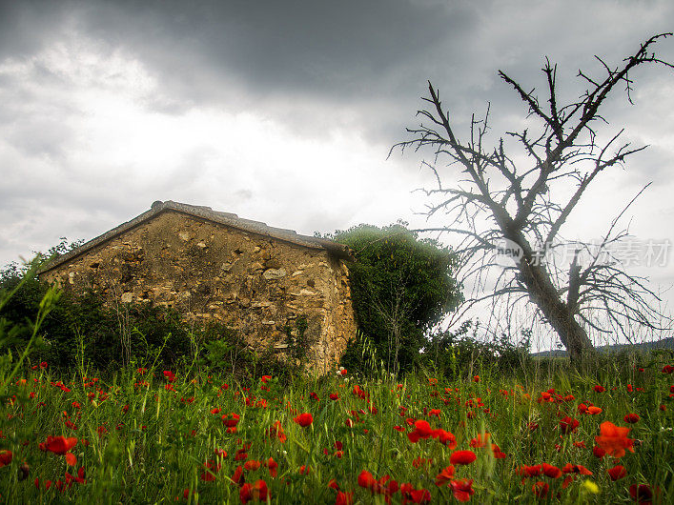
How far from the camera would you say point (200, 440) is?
195cm

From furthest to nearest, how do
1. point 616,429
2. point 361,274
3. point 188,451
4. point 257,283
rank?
1. point 361,274
2. point 257,283
3. point 188,451
4. point 616,429

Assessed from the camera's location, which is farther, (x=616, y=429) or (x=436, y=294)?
(x=436, y=294)

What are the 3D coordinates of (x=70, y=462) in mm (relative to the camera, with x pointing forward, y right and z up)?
(1439, -962, -758)

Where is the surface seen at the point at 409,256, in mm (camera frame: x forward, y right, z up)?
(11079, 1947, -123)

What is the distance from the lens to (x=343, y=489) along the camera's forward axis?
1399 millimetres

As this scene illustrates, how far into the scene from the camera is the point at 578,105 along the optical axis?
308 inches

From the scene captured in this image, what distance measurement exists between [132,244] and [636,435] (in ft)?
31.0

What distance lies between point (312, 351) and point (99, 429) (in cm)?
530

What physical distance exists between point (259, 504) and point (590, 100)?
897 cm

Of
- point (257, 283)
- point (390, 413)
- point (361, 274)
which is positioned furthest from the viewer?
point (361, 274)

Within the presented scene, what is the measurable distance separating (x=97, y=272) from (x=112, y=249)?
62 cm

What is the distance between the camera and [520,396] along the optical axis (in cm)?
360

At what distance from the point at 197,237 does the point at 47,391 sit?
18.3 feet

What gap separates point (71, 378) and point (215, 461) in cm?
694

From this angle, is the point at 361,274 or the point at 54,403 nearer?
the point at 54,403

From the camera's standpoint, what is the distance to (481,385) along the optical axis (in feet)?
14.4

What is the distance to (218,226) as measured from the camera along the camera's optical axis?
896 centimetres

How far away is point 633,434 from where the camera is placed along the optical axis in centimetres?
279

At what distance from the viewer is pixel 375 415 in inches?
106

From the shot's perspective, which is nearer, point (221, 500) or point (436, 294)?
point (221, 500)

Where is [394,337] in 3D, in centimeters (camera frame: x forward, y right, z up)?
(1003, 139, -210)

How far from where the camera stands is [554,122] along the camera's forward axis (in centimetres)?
800
